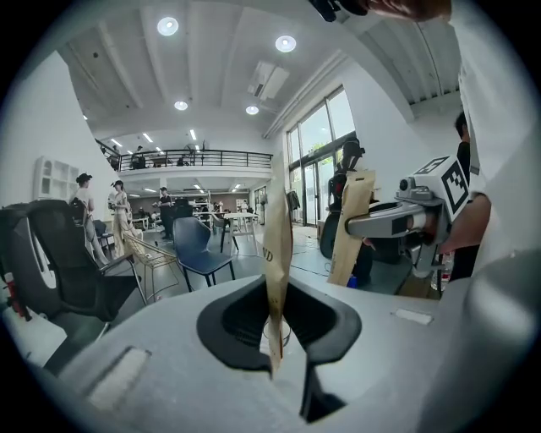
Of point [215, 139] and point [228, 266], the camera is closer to point [228, 266].
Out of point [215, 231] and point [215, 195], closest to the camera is point [215, 231].
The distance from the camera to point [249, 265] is 1.9 meters.
